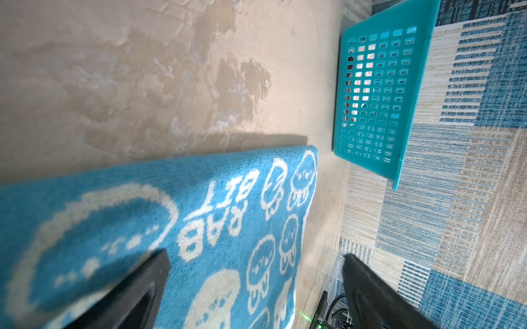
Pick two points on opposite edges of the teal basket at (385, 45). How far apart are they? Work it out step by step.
Actual span ≈ 11.1 cm
Edge pixels: (337, 77), (418, 95)
Span in pixels = sqrt((418 - 337)^2 + (95 - 77)^2) = 83 px
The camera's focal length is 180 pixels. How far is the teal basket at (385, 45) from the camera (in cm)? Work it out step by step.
Depth = focal length * actual span / span in pixels = 180 * 11.1 / 83 = 24.1 cm
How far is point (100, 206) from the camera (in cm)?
7.1
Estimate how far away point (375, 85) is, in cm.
26.3
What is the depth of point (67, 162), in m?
0.064
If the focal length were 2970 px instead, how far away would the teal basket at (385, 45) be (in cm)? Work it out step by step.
Depth = focal length * actual span / span in pixels = 2970 * 11.1 / 83 = 397.2 cm
